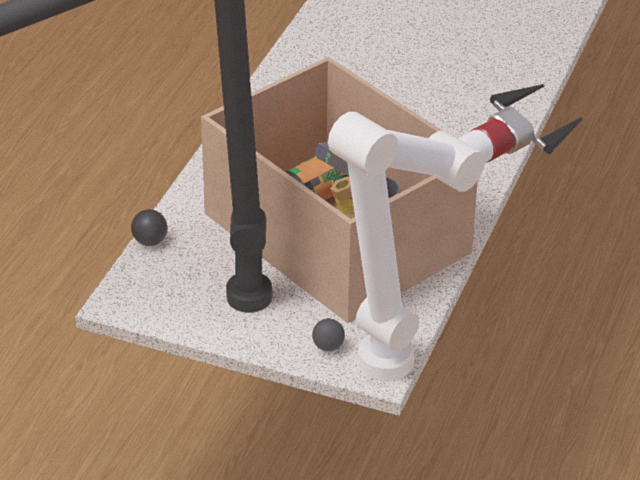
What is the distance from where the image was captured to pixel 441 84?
3.876 m

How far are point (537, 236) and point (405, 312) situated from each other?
1413mm

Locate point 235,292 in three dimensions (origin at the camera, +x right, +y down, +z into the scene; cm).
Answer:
(-14.6, 9.1, 331.4)

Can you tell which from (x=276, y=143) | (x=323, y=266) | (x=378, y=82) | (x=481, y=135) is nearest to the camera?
(x=481, y=135)

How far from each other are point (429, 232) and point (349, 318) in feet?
0.679

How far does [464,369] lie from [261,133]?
2.895 feet

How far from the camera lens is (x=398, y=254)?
10.846ft

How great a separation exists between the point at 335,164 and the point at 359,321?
35.7 centimetres

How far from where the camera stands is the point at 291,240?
10.947 ft

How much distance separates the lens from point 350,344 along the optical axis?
3.265m

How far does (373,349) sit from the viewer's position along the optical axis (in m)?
3.189

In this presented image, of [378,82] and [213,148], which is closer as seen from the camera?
[213,148]

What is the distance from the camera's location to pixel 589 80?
4.998m

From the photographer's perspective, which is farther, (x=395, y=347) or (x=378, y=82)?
(x=378, y=82)

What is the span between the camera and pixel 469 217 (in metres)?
3.398

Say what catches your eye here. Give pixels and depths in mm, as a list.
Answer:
- nut [342,189]: 3314 mm

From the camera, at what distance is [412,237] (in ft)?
10.856

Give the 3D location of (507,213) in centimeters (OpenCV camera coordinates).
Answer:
(44.6, -6.3, 455.9)
